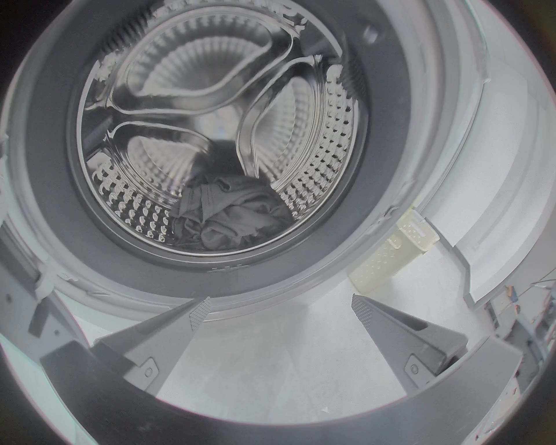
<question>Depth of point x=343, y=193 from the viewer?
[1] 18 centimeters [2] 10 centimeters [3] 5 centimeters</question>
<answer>[1]</answer>
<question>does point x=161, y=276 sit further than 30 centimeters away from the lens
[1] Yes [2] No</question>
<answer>[2]</answer>
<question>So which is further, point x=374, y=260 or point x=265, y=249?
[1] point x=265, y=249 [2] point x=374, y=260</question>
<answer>[2]</answer>
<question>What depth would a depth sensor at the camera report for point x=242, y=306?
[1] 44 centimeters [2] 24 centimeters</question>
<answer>[2]</answer>
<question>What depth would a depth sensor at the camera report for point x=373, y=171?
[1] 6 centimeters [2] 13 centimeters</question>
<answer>[2]</answer>
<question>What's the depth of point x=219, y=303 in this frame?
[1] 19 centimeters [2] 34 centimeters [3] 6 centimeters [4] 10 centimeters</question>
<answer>[1]</answer>
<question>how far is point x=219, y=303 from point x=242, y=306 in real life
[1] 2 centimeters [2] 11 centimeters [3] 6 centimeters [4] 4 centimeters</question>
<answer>[3]</answer>
